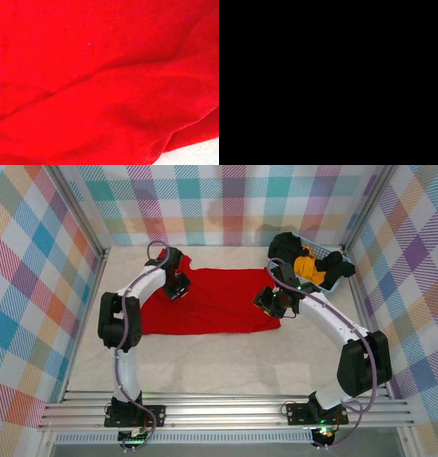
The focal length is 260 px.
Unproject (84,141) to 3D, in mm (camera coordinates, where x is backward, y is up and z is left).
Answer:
(-237, -56, 23)

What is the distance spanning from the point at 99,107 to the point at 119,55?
48 millimetres

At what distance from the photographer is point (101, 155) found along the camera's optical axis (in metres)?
0.231

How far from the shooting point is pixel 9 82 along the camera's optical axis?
0.269m

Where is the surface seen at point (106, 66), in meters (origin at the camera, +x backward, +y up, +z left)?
(-0.220, 0.013, 0.003)

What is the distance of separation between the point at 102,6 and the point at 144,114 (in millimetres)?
95

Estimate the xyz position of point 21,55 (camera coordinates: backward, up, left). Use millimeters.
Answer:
(-255, 28, 91)

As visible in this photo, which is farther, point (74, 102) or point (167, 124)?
point (74, 102)

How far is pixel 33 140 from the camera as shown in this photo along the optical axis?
26.5cm

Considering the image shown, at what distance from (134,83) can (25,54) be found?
0.380ft

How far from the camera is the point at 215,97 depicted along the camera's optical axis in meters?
0.186

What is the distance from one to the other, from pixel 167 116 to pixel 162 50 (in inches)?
1.97

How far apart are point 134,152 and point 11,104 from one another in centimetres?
14.7

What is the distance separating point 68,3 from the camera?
22.5cm

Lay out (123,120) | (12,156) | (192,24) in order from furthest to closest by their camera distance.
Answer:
(12,156) → (123,120) → (192,24)

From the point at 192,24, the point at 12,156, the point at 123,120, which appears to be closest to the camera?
the point at 192,24

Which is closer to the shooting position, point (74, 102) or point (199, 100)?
point (199, 100)

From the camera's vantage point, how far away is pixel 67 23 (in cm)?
22.9

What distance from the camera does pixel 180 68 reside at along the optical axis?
0.195 metres

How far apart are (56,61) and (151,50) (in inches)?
3.52

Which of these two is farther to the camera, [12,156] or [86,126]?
[12,156]

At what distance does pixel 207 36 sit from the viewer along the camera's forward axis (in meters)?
0.185

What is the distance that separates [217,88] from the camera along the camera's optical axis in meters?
0.186
